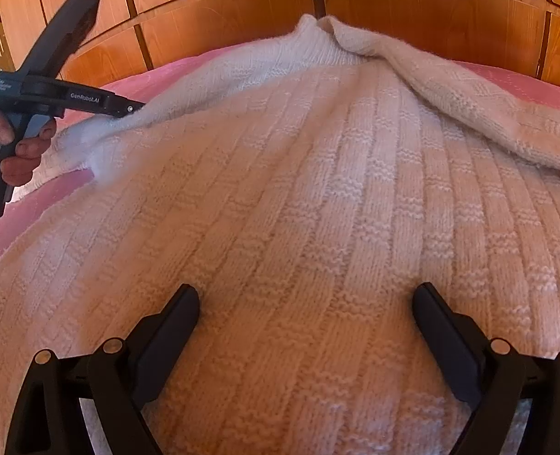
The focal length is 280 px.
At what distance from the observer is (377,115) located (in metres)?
0.165

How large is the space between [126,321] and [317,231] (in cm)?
9.6

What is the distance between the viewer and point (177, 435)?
0.246 ft

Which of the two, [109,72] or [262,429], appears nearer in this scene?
[262,429]

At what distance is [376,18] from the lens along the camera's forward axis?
0.343 metres

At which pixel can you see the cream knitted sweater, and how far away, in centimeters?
[327, 227], 12.4 centimeters

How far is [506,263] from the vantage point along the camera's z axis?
93mm

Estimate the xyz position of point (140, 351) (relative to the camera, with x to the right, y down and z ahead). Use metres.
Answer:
(-0.041, 0.036, 0.070)

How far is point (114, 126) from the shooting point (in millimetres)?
228

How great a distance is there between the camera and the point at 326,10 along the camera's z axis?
35.8 centimetres

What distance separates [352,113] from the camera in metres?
0.170

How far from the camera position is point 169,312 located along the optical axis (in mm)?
89

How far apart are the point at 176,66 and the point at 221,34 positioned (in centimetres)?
11.1

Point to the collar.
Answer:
(317,28)

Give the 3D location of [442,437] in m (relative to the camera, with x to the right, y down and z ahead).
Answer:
(0.049, 0.066, 0.059)

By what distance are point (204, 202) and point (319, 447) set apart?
127mm

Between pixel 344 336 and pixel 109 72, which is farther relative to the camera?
pixel 109 72

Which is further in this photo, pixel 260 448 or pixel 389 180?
pixel 389 180

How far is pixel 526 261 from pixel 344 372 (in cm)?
9.3
